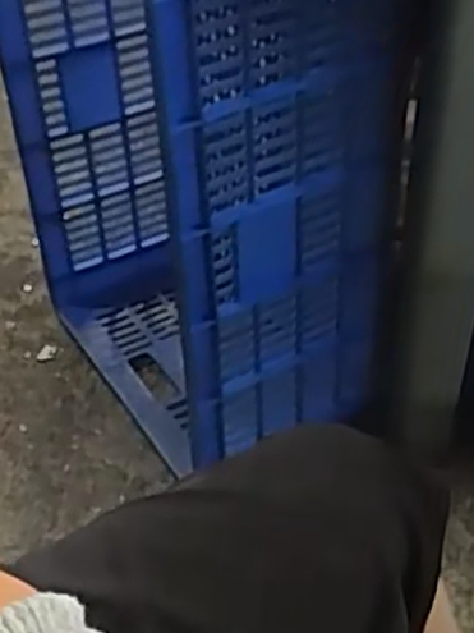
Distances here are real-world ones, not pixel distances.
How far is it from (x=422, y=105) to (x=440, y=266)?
163 mm

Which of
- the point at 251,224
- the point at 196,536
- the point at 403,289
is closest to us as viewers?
the point at 196,536

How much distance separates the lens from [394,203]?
87.4 cm

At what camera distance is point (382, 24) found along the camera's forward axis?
2.520 feet

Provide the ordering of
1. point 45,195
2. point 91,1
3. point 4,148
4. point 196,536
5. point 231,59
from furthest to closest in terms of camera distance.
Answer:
point 4,148 > point 45,195 > point 91,1 > point 231,59 > point 196,536

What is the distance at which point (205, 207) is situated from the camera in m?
0.78

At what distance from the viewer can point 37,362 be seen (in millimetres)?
1222

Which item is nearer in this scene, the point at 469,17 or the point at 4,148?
the point at 469,17

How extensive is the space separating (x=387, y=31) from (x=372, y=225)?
18.4cm

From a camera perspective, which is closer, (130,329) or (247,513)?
(247,513)

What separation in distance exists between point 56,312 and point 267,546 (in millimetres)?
932

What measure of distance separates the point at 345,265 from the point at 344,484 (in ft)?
1.65

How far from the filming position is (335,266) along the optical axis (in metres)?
0.92

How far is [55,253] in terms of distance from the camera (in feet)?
4.14

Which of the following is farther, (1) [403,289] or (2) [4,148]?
(2) [4,148]

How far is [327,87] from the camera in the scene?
31.19 inches

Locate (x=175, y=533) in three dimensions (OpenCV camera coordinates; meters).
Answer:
(-0.027, 0.095, 0.407)

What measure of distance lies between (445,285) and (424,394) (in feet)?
0.42

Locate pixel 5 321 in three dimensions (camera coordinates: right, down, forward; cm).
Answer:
(-32.1, 0.8, 129.8)

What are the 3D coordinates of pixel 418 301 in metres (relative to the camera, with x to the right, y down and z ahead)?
(0.176, -0.014, 0.921)

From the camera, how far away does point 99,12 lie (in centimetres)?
107.5

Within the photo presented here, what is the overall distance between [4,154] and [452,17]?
1.11 metres

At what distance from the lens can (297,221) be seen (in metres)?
0.86
